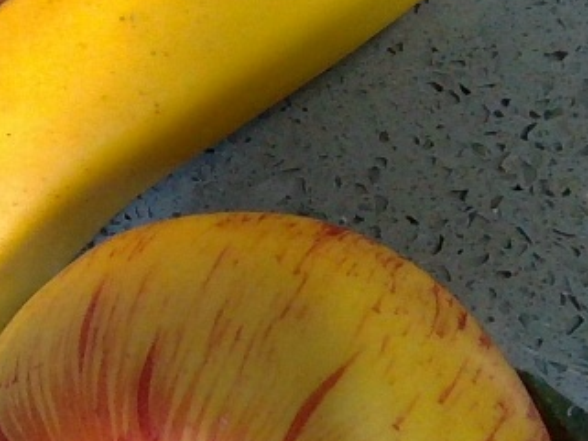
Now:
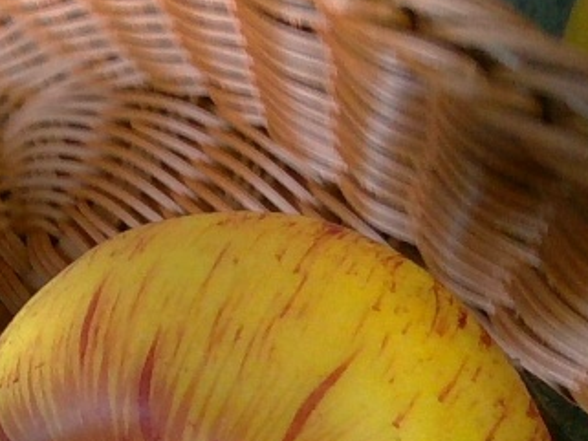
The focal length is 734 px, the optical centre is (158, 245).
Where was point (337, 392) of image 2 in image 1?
moved
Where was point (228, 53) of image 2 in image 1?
out of view
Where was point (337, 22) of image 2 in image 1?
out of view
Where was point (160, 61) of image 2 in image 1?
out of view
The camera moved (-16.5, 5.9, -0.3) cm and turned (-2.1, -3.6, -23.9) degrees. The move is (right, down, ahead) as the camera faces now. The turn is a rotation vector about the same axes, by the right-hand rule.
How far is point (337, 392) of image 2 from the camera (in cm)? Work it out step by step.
In image 1: it moved, so can't triangulate
Depth by eye: about 6.6 cm
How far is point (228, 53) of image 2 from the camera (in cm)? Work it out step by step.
In image 1: out of view, so can't triangulate
Depth by eye: about 16.8 cm
